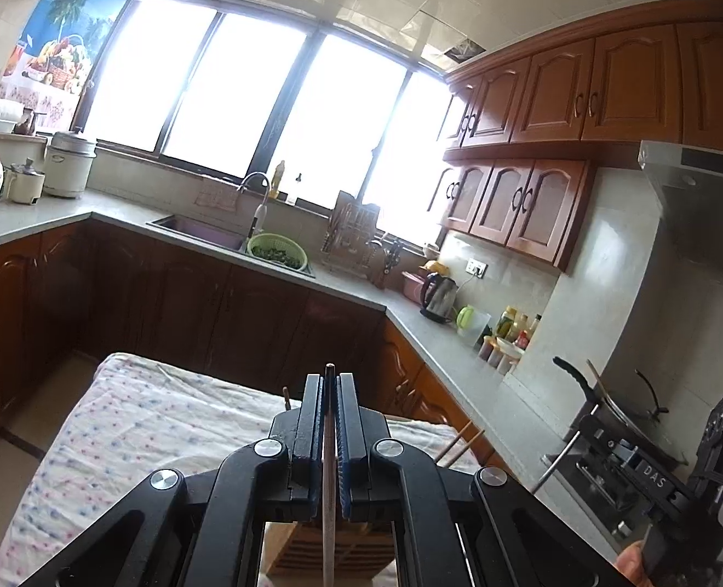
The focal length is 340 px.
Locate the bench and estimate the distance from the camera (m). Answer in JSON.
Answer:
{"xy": [133, 430], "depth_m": 0.375}

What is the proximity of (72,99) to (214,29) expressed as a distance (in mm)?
1018

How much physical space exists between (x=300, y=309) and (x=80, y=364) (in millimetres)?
1148

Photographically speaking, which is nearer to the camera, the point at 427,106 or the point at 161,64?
the point at 161,64

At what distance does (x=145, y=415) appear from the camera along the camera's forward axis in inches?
16.27

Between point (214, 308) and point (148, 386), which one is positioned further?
point (214, 308)

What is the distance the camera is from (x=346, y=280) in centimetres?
171.3

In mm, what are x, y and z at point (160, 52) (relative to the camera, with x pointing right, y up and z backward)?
(-1233, 1572, -1472)

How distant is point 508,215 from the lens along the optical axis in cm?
133.8

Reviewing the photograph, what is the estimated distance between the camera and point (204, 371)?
4.673ft

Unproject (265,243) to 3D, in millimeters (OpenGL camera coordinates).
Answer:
(-477, 251, -1642)

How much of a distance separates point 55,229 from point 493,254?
2.073 m

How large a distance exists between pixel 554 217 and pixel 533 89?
59.8 centimetres

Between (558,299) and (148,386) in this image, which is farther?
(558,299)

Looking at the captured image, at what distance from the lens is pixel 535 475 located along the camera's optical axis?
1.958ft

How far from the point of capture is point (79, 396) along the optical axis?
3.394 ft

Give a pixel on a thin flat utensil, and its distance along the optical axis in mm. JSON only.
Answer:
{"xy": [328, 529], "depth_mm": 103}

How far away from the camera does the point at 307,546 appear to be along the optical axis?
0.853 ft

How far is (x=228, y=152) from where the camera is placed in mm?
1836
